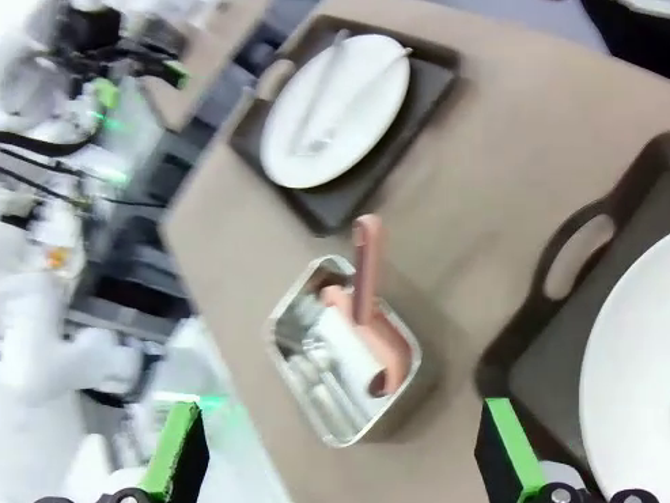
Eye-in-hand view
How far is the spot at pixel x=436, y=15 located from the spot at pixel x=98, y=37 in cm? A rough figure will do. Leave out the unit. 45
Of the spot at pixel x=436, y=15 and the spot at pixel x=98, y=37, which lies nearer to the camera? spot at pixel x=98, y=37
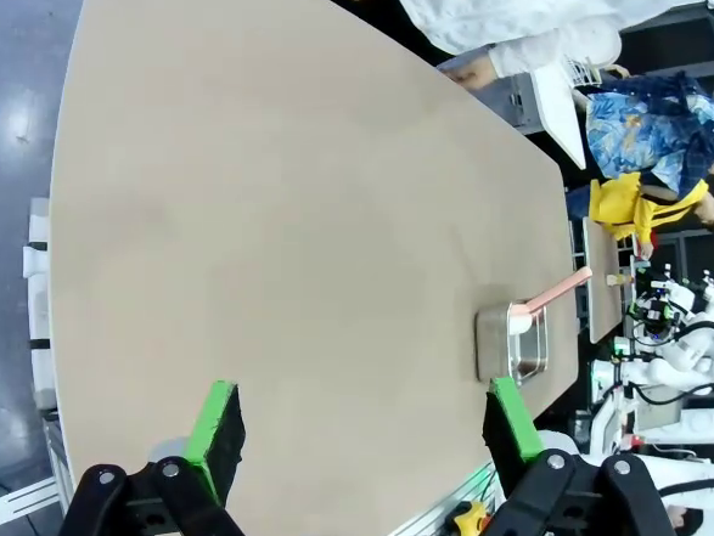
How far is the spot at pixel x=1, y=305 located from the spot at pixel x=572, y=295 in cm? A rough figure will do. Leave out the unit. 144
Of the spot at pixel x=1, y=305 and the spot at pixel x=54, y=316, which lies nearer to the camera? spot at pixel x=54, y=316
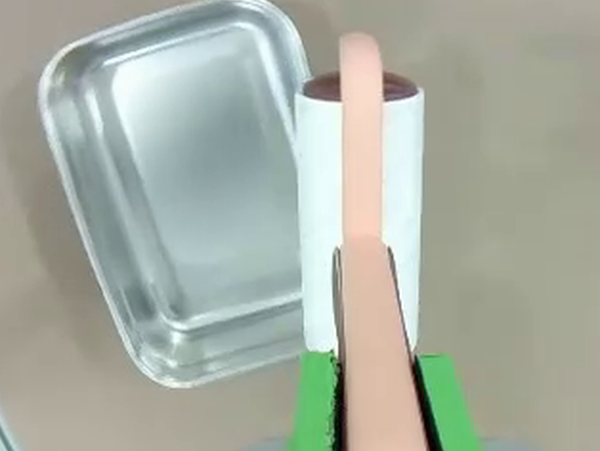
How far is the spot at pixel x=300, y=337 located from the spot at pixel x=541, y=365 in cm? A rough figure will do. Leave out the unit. 18
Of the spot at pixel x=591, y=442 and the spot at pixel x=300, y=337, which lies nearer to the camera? spot at pixel x=300, y=337
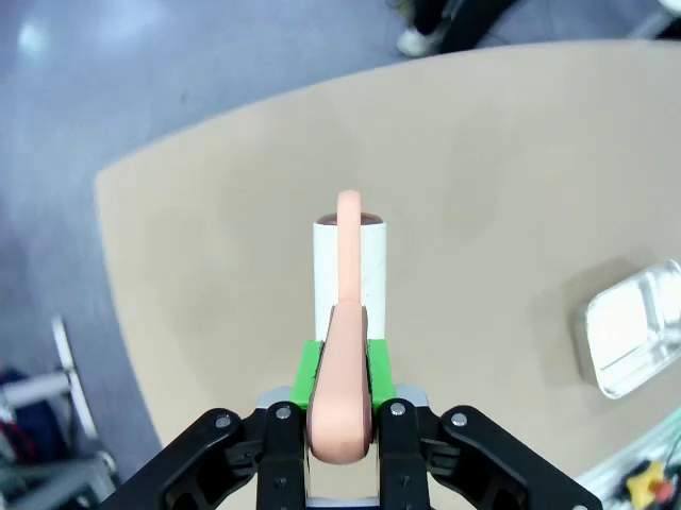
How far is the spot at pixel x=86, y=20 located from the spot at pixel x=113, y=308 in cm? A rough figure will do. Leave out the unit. 148
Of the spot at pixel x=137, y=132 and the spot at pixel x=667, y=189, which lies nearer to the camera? spot at pixel x=667, y=189
